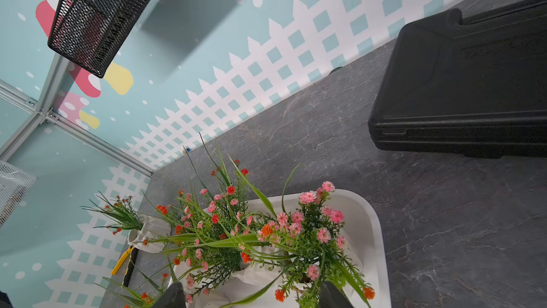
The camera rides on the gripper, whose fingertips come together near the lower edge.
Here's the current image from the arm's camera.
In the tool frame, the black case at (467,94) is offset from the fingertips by twenty-three centimetres to the right, six centimetres up and eighteen centimetres forward.
